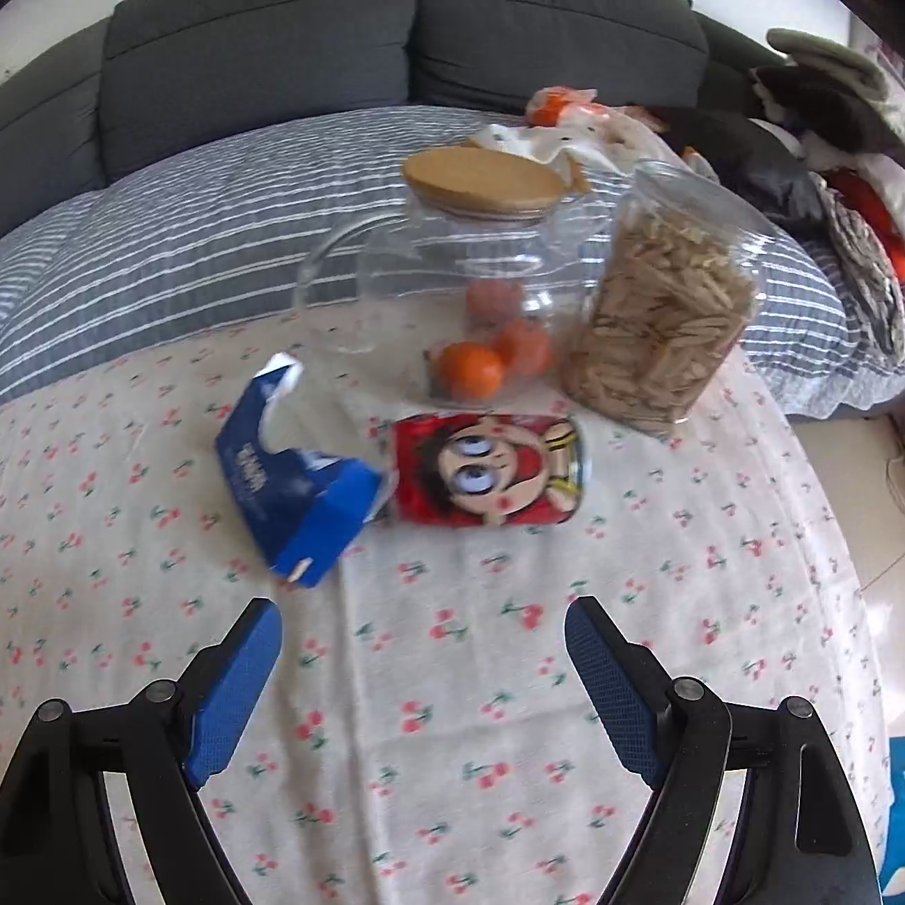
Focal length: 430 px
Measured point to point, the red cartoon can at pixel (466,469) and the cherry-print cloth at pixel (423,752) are 123 millimetres apart.
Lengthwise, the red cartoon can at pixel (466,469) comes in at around 80 millimetres.
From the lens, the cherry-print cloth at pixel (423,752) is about 159 millimetres away.
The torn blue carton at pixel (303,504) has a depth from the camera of 174 millimetres.
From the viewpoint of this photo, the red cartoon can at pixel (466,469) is 175 millimetres away.
